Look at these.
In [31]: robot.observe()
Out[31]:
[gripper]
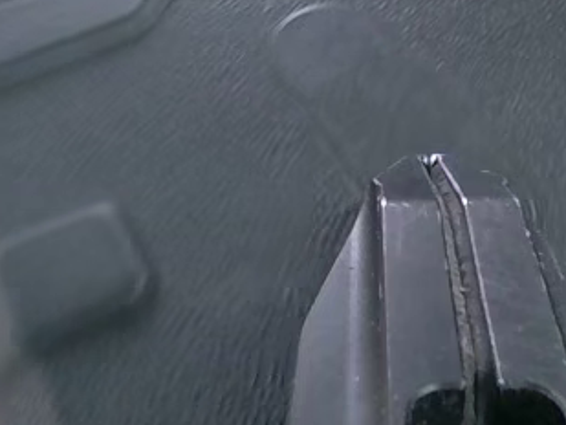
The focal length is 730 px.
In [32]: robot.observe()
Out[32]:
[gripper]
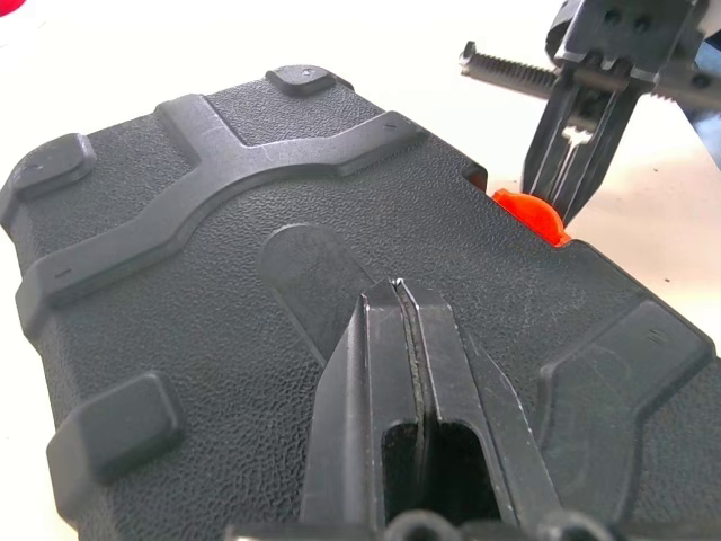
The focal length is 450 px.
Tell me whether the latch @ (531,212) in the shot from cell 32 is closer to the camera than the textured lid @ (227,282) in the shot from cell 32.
No
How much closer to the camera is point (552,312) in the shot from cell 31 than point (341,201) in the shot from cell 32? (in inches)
3.2
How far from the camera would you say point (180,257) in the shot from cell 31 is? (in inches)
4.2
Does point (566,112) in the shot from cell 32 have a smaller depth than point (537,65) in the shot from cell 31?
No
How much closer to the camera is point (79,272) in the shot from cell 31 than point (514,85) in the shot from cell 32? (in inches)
2.9
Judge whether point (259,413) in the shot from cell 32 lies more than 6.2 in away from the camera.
No
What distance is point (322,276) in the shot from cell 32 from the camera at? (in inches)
5.0
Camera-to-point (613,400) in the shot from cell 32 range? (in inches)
4.0
